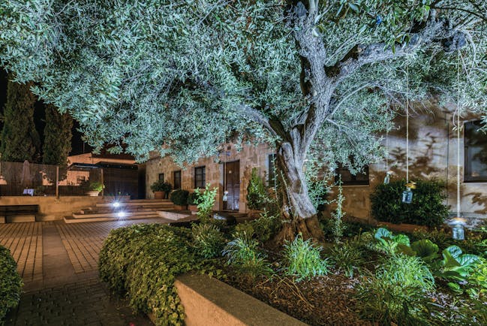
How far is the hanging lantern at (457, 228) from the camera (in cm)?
318.2
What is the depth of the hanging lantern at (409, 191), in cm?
394.1
